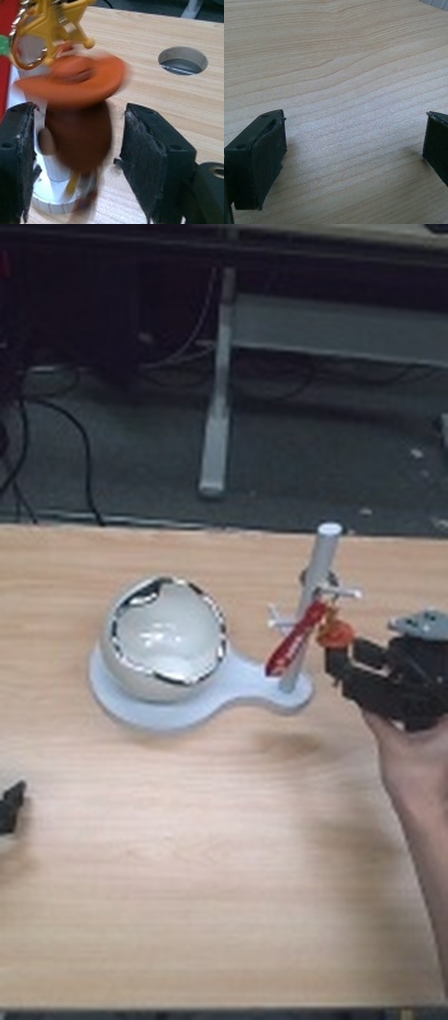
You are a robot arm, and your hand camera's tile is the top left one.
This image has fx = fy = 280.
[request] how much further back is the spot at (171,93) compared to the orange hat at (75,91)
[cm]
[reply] 20.7 centimeters.
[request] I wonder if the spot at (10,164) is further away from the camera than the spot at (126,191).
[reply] No.
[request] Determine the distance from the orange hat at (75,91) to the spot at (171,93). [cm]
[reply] 21.8 centimeters.
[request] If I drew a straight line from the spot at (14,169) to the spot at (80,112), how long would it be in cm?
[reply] 2.7 centimeters.
